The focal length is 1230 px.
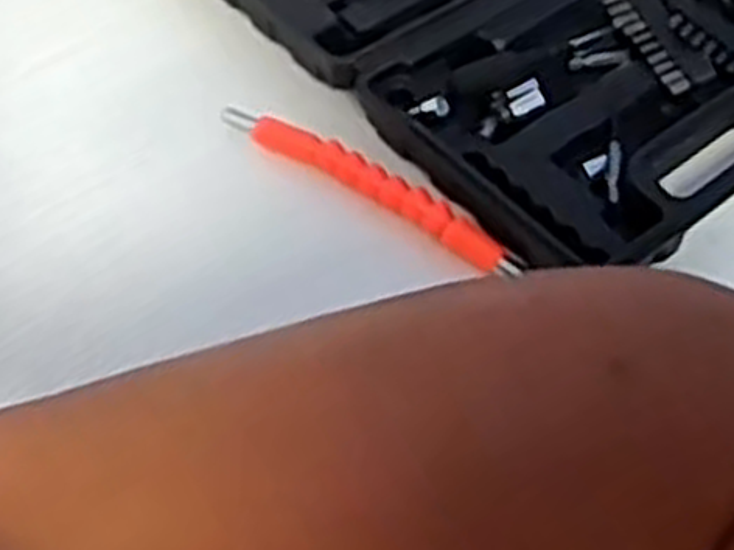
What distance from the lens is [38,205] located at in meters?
0.58

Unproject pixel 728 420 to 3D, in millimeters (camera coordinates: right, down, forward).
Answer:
(84, 34, 284)

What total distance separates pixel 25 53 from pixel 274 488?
0.48 metres

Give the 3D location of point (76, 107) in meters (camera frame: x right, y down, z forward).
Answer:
(-0.141, -0.082, 0.616)

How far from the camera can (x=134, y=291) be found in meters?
0.56

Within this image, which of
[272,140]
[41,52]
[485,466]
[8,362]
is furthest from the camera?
[41,52]

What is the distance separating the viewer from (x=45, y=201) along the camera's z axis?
58.2cm

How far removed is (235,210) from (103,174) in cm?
6.6

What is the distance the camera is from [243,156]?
59.0 centimetres

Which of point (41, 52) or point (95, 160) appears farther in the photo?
point (41, 52)

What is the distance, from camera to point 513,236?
54.3 centimetres

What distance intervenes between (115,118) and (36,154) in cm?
4.0

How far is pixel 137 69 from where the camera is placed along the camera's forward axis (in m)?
0.63

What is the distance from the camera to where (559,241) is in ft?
1.75

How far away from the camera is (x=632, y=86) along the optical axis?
594mm

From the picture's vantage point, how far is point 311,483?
0.24 m

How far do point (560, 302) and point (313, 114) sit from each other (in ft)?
1.11

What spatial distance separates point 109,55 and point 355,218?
0.559 feet

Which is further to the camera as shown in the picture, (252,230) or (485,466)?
(252,230)

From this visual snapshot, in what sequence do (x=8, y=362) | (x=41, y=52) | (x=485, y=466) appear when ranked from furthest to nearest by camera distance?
(x=41, y=52), (x=8, y=362), (x=485, y=466)

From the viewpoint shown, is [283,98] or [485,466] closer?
[485,466]

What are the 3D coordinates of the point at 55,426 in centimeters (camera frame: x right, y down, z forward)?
(-5.2, 2.5, 21.8)

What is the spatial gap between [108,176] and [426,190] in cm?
15.0
